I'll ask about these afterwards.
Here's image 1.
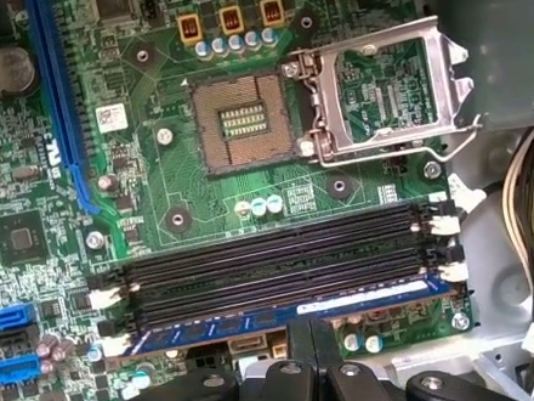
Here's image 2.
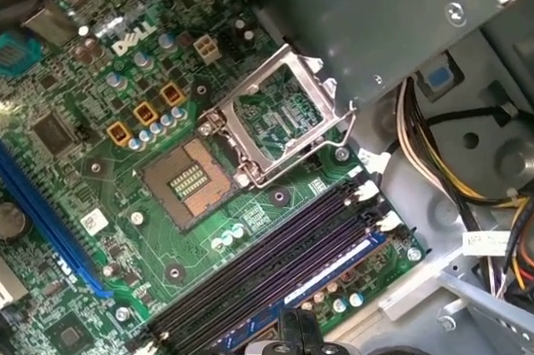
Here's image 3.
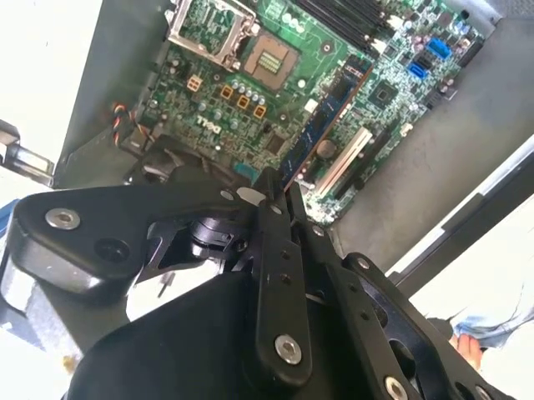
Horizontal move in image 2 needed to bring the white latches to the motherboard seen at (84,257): left.
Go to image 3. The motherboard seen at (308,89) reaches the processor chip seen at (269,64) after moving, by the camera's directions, 38 mm left, 20 mm up and 12 mm back.
